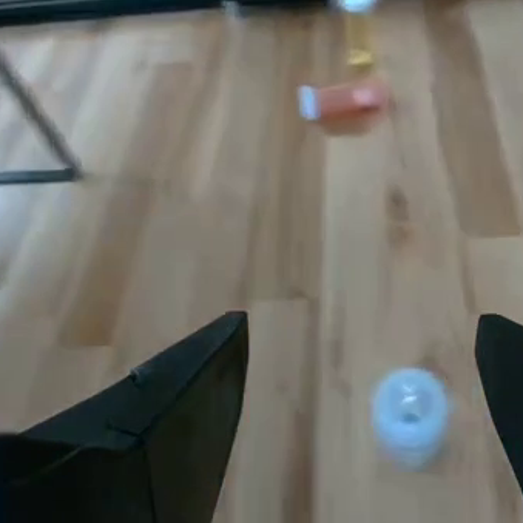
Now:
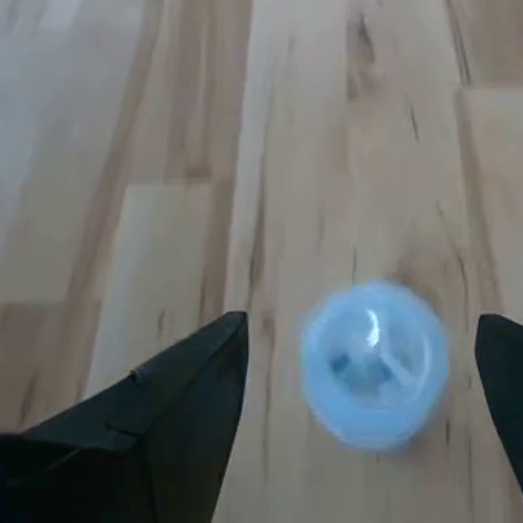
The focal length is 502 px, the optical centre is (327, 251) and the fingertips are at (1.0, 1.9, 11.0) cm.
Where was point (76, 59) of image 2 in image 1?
[213, 217]
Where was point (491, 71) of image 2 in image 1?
[481, 226]
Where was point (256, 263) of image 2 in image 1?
[338, 354]
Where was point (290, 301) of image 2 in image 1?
[361, 378]
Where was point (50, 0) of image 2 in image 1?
[192, 178]
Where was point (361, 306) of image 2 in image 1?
[404, 380]
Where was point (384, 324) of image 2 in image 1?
[418, 389]
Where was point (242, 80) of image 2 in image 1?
[321, 233]
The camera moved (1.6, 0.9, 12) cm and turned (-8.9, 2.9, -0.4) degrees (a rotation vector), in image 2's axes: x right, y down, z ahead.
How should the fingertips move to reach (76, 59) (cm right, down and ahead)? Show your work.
Match in image 1: (213, 217)
Lens distortion: small
Without the rotation = (213, 217) rotated by (8.9, -2.9, 0.4) degrees = (183, 135)
Parallax in x = 183 - 76 = 107 px
Pixels from centre = 183 - 327 = -144 px
Depth = (focal length · move right - pixels from centre · move ahead) / parallax = (502 · 1.6 - (-144) · 12) / 107 = (803.2 - (-1728)) / 107 = 2531.2 / 107 = 23.7 cm
Right of the camera ≈ -12.1 cm
Down from the camera ≈ -9.1 cm
Offset = (right, down, depth) - fingertips = (-12.1, -9.1, 23.7) - (1.0, 1.9, 11.0) = (-13.1, -11.0, 12.7) cm
Between the fingers? no
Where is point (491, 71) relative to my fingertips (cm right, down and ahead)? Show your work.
Match in image 1: (481, 226)
Lens distortion: small
Without the rotation = (481, 226) rotated by (8.9, -2.9, 0.4) degrees = (457, 148)
Parallax in y = 148 - 71 = 77 px
Pixels from centre = 148 - 251 = -103 px
Depth = (focal length · move down - pixels from centre · move ahead) / parallax = (502 · 0.9 - (-103) · 12) / 77 = (451.8 - (-1236)) / 77 = 1687.8 / 77 = 21.9 cm
Right of the camera = (x - centre x) · depth / focal length = (491 - 327) · 21.9 / 502 = 7.2 cm
Down from the camera = (y - centre y) · depth / focal length = (71 - 251) · 21.9 / 502 = -7.9 cm
Offset = (right, down, depth) - fingertips = (7.2, -7.9, 21.9) - (1.0, 1.9, 11.0) = (6.2, -9.8, 10.9) cm
Between the fingers? no
